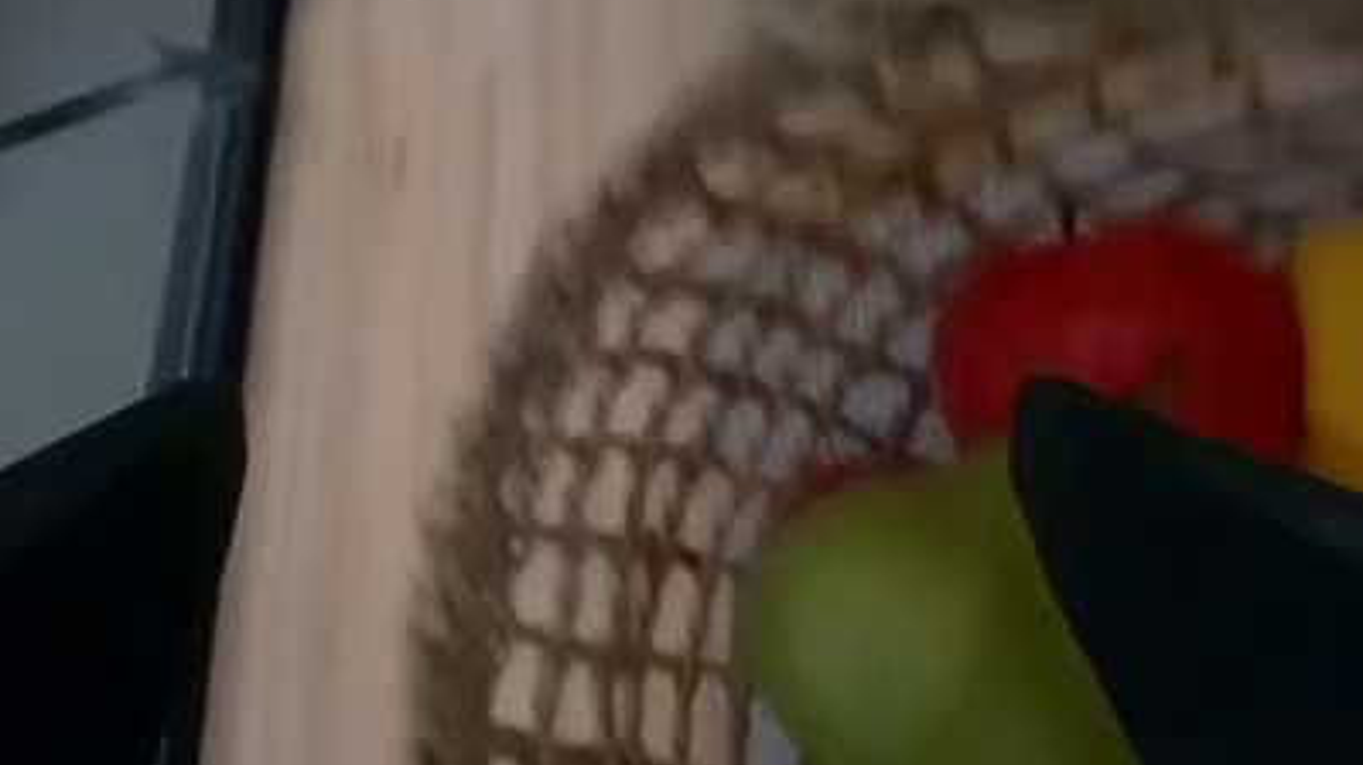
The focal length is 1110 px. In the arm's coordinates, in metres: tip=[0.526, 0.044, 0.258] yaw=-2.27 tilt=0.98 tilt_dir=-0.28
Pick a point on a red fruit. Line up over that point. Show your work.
Red fruit: at (1118, 329)
Where the gripper would land: (942, 618)
Offset right in the image ≈ 0.037 m
Offset up in the image ≈ 0.061 m
Image right, in the arm's axes = (cos(yaw), sin(yaw)) = (cos(-2.27), sin(-2.27)) = (-0.644, -0.765)
Image up, in the arm's axes = (-sin(yaw), cos(yaw)) = (0.765, -0.644)
Move = offset right × image right + offset up × image up = 0.037 × (-0.644, -0.765) + 0.061 × (0.765, -0.644) = (0.023, -0.068) m
Goal = tip + move = (0.526, 0.044) + (0.023, -0.068) = (0.549, -0.024) m
Distance to move = √(0.023² + (-0.068)²) = 0.072 m
Already lined up (within 0.02 m)? 0.072 ≥ 0.02, so no
